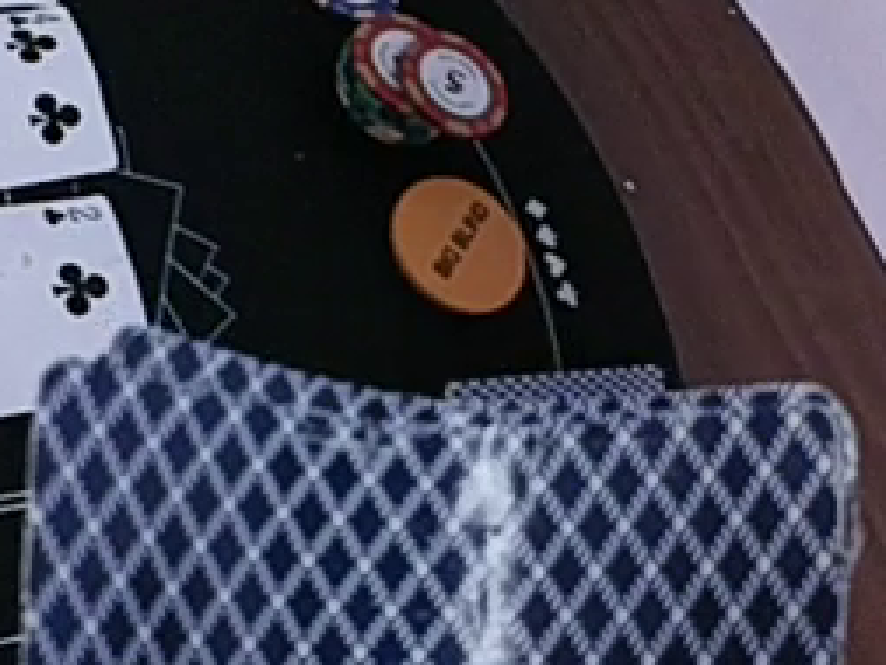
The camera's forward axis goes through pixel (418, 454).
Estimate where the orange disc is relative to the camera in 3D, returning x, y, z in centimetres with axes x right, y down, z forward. (1.3, -6.4, 37.6)
